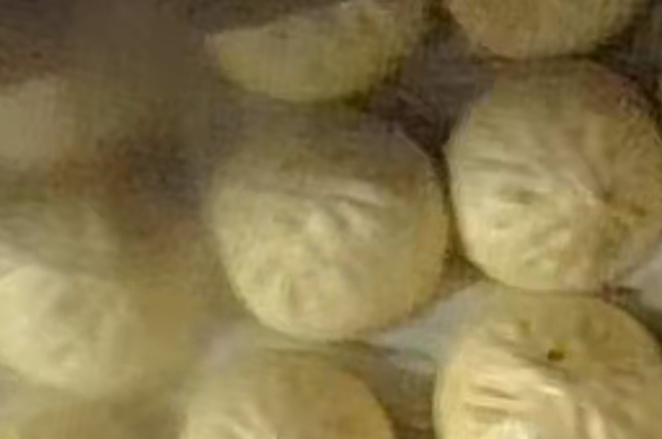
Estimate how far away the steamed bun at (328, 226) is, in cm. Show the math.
Endpoints: (206, 223), (451, 223)
Actual size ≈ 8.7 cm
Size in pixels = 451 − 206 = 245 px
Focal length ≈ 1440 px
Depth = focal length × actual size ÷ size in pixels = 1440 × 8.7 ÷ 245 = 51.1 cm
